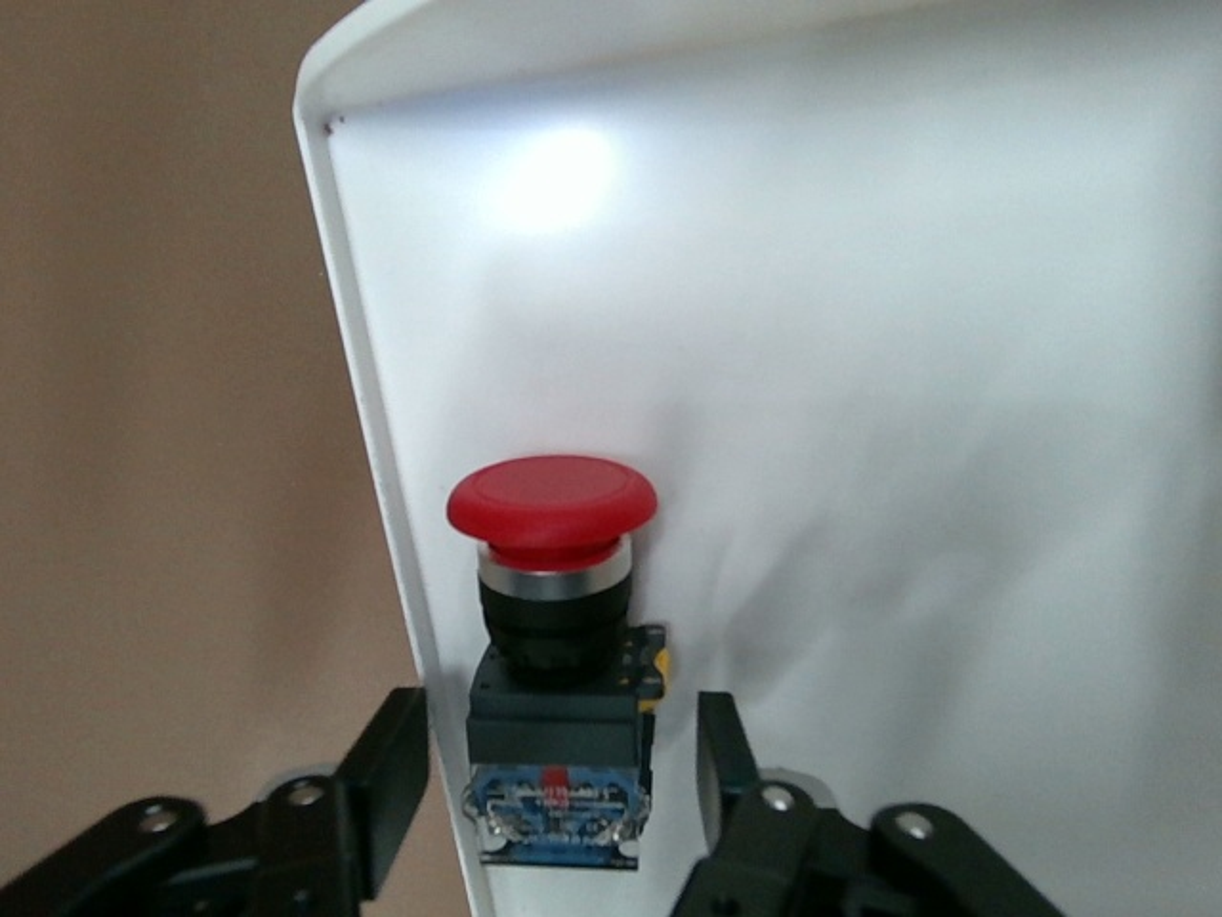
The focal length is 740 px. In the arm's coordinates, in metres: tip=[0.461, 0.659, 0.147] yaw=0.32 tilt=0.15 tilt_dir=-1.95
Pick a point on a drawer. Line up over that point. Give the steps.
Drawer: at (860, 383)
Going straight down, the gripper lands at: (567, 730)
Error right in the picture ≈ 0.060 m
Error up in the picture ≈ 0.077 m
Picture right, in the arm's axes = (cos(yaw), sin(yaw)) = (cos(0.32), sin(0.32)) = (0.949, 0.315)
Picture up, in the arm's axes = (-sin(yaw), cos(yaw)) = (-0.315, 0.949)
Move = error right * picture right + error up * picture up = 0.060 * (0.949, 0.315) + 0.077 * (-0.315, 0.949) = (0.033, 0.092) m
New position = tip + move = (0.461, 0.659) + (0.033, 0.092) = (0.494, 0.751) m
Distance to move = sqrt(0.033^2 + 0.092^2) = 0.098 m
Lined up to begin with (within 0.02 m)? 0.098 >= 0.02, so no
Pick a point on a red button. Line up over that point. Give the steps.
Red button: at (554, 640)
Going straight down, the gripper lands at: (567, 730)
Error right in the picture ≈ 0.001 m
Error up in the picture ≈ 0.029 m
Picture right, in the arm's axes = (cos(yaw), sin(yaw)) = (cos(0.32), sin(0.32)) = (0.949, 0.315)
Picture up, in the arm's axes = (-sin(yaw), cos(yaw)) = (-0.315, 0.949)
Move = error right * picture right + error up * picture up = 0.001 * (0.949, 0.315) + 0.029 * (-0.315, 0.949) = (-0.008, 0.028) m
New position = tip + move = (0.461, 0.659) + (-0.008, 0.028) = (0.453, 0.687) m
Distance to move = sqrt((-0.008)^2 + 0.028^2) = 0.029 m
Lined up to begin with (within 0.02 m)? 0.029 >= 0.02, so no
